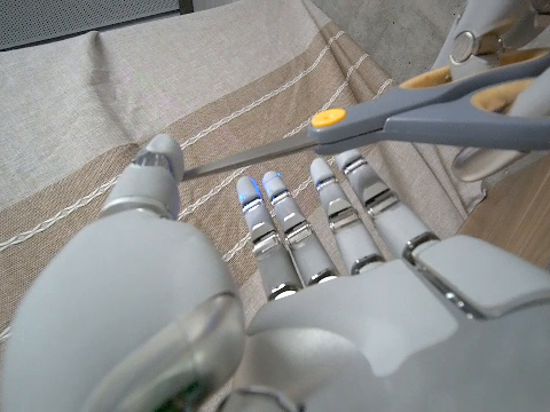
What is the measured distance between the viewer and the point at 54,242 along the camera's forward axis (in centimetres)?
41.0

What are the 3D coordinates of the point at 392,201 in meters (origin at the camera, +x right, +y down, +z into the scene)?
(0.047, -0.001, 0.099)

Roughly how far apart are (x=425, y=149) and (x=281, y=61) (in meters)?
0.44

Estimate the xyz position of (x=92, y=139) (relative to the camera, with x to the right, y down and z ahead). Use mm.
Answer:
(-318, -107, 476)

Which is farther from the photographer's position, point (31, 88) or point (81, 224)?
point (31, 88)

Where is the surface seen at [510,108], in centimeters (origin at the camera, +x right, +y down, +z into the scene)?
(8.8, -3.4, 9.0)

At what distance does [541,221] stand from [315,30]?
0.70 metres

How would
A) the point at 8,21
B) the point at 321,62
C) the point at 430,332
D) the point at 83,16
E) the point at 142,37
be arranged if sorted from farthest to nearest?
the point at 83,16 → the point at 8,21 → the point at 321,62 → the point at 142,37 → the point at 430,332

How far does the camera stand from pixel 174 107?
0.56 meters

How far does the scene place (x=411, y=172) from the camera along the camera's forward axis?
64.5cm

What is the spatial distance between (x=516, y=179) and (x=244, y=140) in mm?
648

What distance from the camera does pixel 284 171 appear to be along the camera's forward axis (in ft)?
1.82

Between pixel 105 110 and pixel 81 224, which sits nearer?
pixel 81 224

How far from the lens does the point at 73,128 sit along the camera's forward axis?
48.0 centimetres

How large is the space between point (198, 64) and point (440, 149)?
65.3cm

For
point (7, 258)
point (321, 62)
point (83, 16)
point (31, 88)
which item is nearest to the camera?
point (7, 258)

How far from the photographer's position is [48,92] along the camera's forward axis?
50.1 cm

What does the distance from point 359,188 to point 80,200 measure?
48.0 cm

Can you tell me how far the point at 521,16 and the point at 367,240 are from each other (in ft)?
0.41

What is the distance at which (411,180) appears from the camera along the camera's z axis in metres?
0.64

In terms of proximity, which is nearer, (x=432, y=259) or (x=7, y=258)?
(x=432, y=259)

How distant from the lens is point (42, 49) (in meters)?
0.54

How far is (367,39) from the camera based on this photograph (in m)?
0.76
